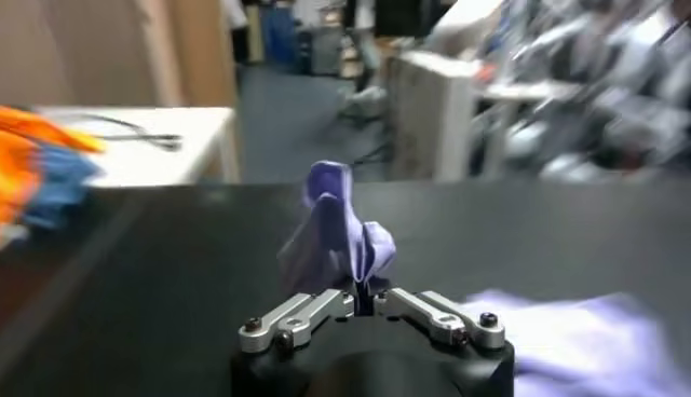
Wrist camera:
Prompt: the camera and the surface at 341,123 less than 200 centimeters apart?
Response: nope

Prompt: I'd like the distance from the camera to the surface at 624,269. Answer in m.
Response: about 0.458 meters

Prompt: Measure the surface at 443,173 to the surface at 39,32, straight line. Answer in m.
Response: about 1.941 meters

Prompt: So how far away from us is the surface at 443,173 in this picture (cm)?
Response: about 144.0 centimeters

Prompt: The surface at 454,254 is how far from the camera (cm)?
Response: about 48.1 centimeters

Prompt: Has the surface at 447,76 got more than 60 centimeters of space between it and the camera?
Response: yep

